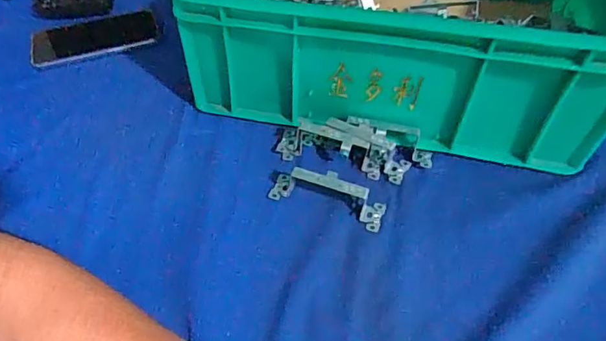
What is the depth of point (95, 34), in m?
0.63
